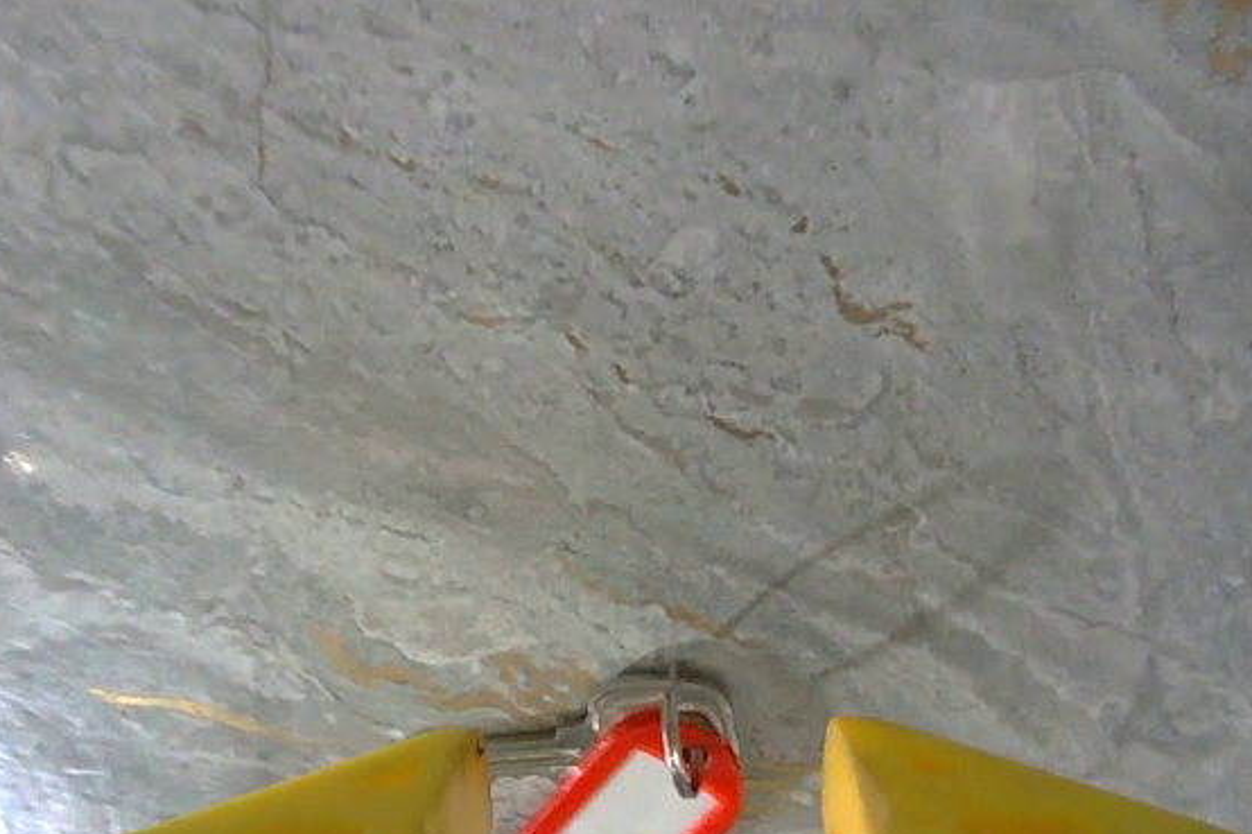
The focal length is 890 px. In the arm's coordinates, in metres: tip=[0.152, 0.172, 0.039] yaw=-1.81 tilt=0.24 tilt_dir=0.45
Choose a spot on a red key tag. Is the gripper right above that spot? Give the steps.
Red key tag: pixel (631, 821)
Going straight down, the gripper lands at: (687, 639)
Offset right in the picture ≈ -0.009 m
Offset up in the picture ≈ -0.031 m
Picture right, in the arm's axes = (cos(yaw), sin(yaw)) = (cos(-1.81), sin(-1.81)) = (-0.237, -0.972)
Picture up, in the arm's axes = (-sin(yaw), cos(yaw)) = (0.972, -0.237)
Move = offset right × picture right + offset up × picture up = -0.009 × (-0.237, -0.972) + (-0.031) × (0.972, -0.237) = (-0.028, 0.016) m
Target = tip + move = (0.152, 0.172) + (-0.028, 0.016) = (0.124, 0.188) m
Length of the move = √((-0.028)² + 0.016²) = 0.032 m
Lined up (within 0.02 m)? 0.032 ≥ 0.02, so no
